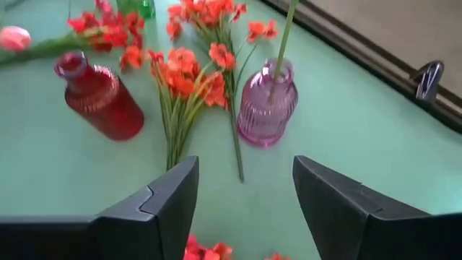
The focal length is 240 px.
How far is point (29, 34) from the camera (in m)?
0.390
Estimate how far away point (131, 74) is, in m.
0.364
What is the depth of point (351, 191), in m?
0.070
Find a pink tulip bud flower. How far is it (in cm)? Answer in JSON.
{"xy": [15, 36], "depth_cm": 36.1}
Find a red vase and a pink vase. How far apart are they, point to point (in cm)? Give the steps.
Red vase: pixel (98, 97), depth ≈ 24.1 cm
Pink vase: pixel (267, 108), depth ≈ 24.4 cm
Offset across the image ≈ 17.5 cm
Depth offset = 24.4 - 24.1 = 0.3 cm
Total distance = sqrt(offset across the image^2 + depth offset^2) = sqrt(17.5^2 + 0.3^2) = 17.5 cm
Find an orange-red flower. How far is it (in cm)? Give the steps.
Position in the image: (224, 58)
Opposite edges: (210, 44), (233, 67)
Apparent span = sqrt((233 - 210)^2 + (67 - 44)^2) = 33 px
Actual span ≈ 4.6 cm
Distance from the camera = focal length * actual span / apparent span = 240 * 4.6 / 33 = 33.5 cm
